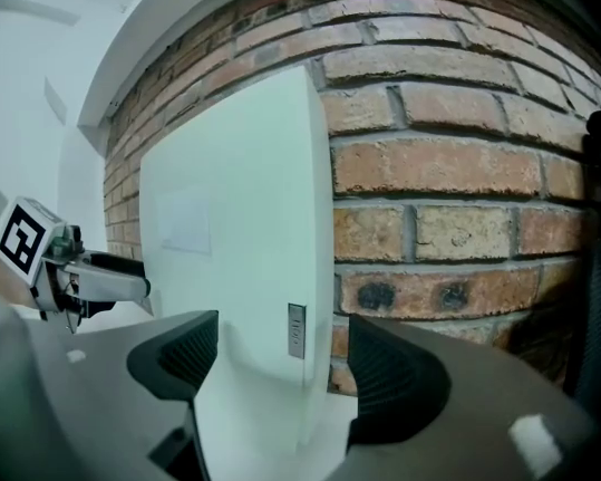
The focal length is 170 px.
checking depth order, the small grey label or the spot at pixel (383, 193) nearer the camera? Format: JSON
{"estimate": "small grey label"}
